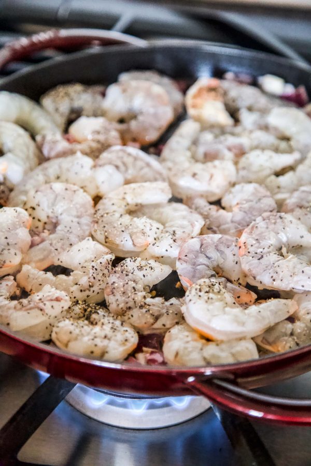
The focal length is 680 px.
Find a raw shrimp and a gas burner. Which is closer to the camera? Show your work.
Raw shrimp: pixel (228, 312), depth ≈ 41.7 cm
Gas burner: pixel (135, 408), depth ≈ 46.6 cm
Depths: 41.7 < 46.6
Closer to the camera: raw shrimp
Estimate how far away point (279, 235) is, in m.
0.478
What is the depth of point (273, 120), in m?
0.609
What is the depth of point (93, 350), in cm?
40.7
